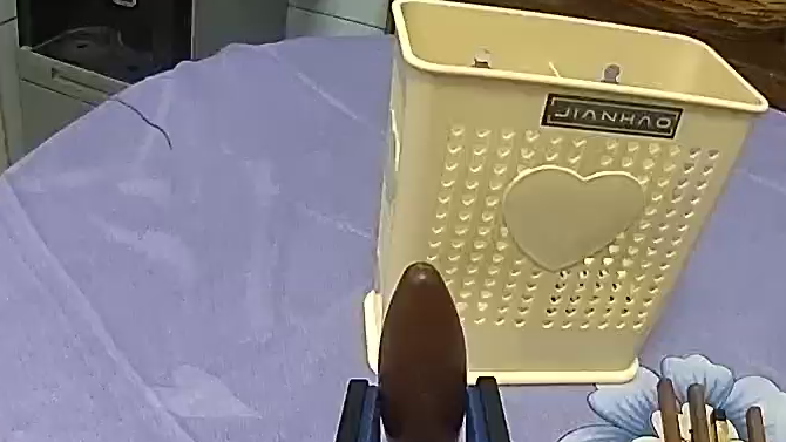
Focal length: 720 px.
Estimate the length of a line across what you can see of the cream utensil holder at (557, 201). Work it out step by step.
True size ≈ 16.5 cm
Opposite edges: (538, 381), (583, 20)
Size in pixels = √((583 - 538)² + (381 - 20)²) = 364 px
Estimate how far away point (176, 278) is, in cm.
34.7
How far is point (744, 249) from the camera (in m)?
0.446
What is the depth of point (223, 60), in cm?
54.1
